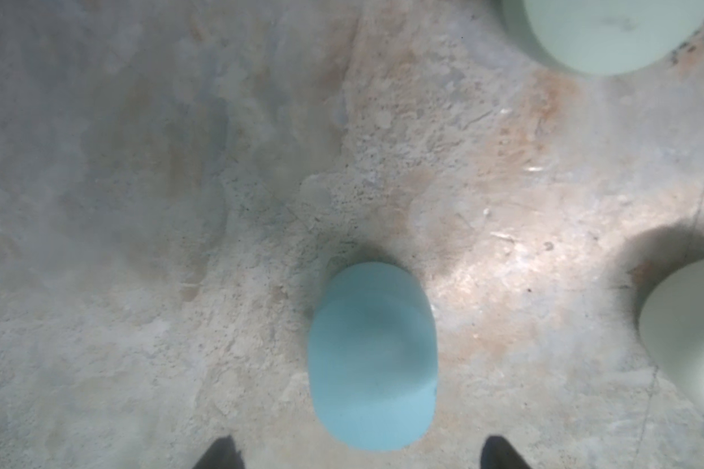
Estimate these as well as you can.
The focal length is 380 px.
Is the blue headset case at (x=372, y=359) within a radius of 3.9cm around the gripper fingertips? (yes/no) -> Yes
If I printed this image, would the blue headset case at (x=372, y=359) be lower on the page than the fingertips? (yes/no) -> No
